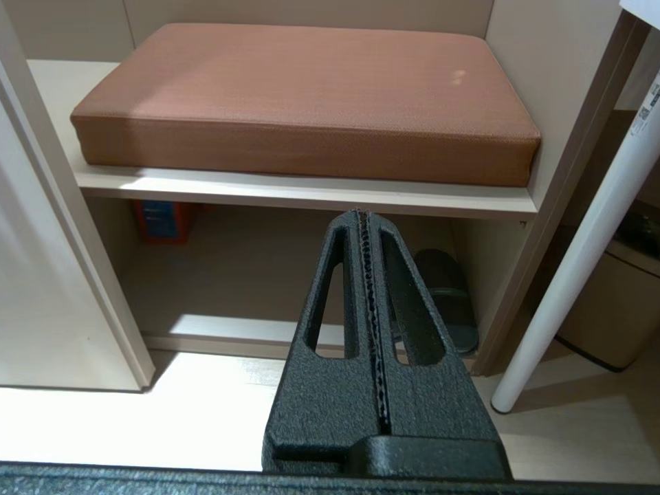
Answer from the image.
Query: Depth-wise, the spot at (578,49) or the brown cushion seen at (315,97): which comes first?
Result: The spot at (578,49) is nearer.
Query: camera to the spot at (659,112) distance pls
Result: Roughly 44.4 cm from the viewpoint.
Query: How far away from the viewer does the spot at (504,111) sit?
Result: Around 65.4 cm.
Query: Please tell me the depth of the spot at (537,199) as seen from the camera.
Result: Depth: 62.9 cm.
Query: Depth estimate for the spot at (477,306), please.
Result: 88.0 cm from the camera.
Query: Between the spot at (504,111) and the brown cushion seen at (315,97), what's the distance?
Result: 28.0 cm
